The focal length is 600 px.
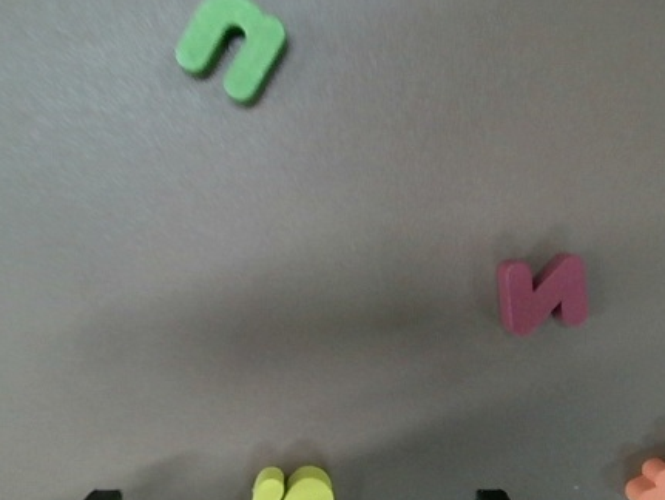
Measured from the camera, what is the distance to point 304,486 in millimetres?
174

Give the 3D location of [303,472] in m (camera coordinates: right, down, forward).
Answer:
(-0.009, 0.068, 0.178)

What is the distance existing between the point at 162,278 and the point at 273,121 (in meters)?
0.06

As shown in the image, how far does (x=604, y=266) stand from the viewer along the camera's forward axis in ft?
0.61

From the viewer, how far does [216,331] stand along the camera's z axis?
175 mm

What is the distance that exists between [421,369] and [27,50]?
0.14 m

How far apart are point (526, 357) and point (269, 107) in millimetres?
109

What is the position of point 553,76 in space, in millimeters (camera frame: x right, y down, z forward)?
(66, -52, 180)

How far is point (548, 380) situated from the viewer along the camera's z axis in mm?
187

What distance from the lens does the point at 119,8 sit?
16.6 centimetres

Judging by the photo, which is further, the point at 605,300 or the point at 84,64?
the point at 605,300

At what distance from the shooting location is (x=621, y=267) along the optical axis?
0.19 metres

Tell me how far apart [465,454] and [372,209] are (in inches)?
3.28

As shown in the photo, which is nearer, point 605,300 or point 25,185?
point 25,185

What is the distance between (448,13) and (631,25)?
57 mm

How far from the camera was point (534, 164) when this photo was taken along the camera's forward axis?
7.14 inches

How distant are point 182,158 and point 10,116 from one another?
0.05 metres

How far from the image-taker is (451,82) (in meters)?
0.18

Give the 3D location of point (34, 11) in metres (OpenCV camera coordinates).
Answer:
(-0.080, -0.064, 0.164)

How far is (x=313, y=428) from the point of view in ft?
0.59
